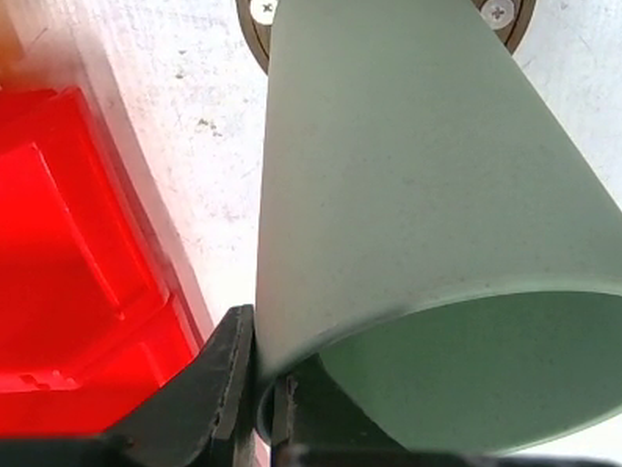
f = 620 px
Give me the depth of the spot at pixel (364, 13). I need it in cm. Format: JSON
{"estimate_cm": 15.7}
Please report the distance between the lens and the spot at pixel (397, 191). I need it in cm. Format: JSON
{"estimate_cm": 11.1}
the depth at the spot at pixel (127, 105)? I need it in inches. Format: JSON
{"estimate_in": 10.9}
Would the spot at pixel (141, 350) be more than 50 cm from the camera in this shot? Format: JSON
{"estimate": false}
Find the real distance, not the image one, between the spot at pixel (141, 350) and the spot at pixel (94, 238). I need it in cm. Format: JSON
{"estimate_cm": 7.7}
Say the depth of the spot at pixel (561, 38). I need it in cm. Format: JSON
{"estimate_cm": 24.3}
